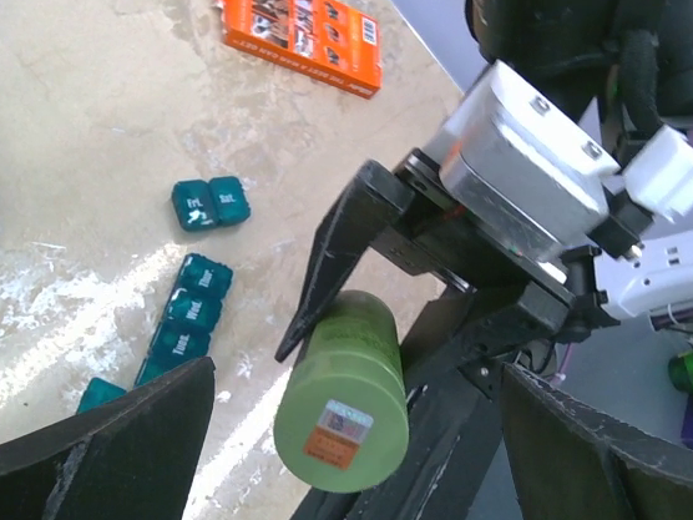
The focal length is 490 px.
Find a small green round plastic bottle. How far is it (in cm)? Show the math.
Pixel: (340, 429)
Edges: (286, 391), (403, 391)
Span in pixels = 403 − 286 = 117 px
True span ≈ 4.2 cm
Distance from the camera = focal length × true span / span in pixels = 490 × 4.2 / 117 = 17.6 cm
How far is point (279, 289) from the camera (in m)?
0.443
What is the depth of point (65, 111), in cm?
38.0
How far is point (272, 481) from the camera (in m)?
0.393
